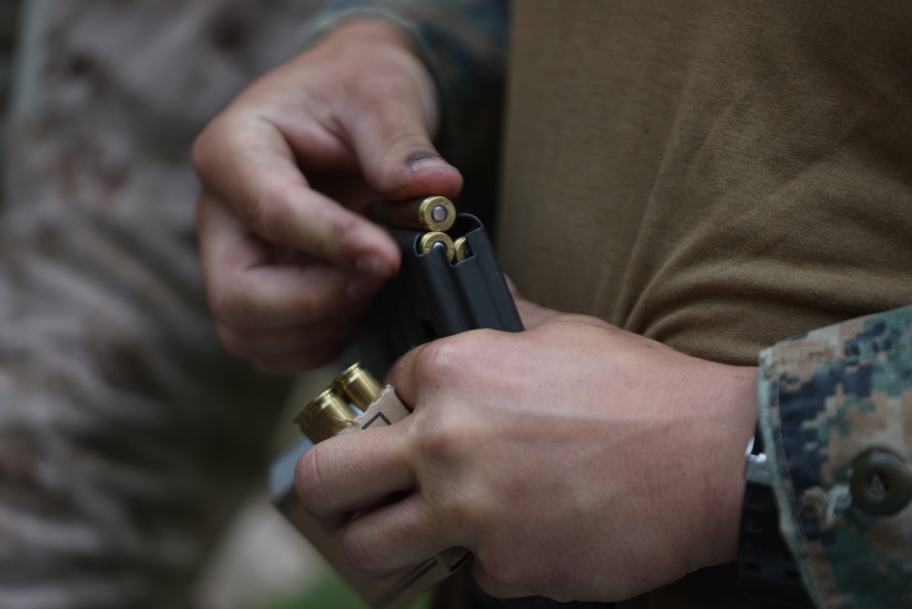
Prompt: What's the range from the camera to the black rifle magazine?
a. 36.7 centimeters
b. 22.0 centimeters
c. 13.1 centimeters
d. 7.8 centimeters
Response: a.

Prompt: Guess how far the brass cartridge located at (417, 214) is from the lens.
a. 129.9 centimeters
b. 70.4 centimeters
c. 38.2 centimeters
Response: c.

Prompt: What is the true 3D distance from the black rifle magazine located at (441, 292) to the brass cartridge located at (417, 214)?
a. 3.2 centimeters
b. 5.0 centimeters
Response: a.

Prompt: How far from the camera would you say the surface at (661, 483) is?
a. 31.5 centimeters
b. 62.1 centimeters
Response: a.

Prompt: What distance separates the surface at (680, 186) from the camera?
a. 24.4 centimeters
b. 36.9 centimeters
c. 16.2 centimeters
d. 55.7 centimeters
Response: b.

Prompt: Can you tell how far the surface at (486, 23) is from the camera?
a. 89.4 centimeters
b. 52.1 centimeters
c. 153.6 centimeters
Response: b.

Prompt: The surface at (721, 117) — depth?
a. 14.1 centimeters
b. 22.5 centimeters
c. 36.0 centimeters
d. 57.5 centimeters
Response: c.

